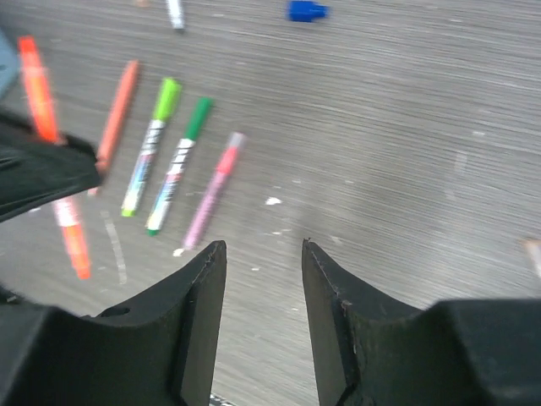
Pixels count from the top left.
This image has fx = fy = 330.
[request] If the robot shifts sideways to the camera's right, does it go away from or toward the orange pen seen at column 35, row 76?
[reply] away from
[request] Cropping steadily from the left border, which object starts losing pixels first: the blue cap seen at column 307, row 16 or the orange pen seen at column 35, row 76?
[reply] the orange pen
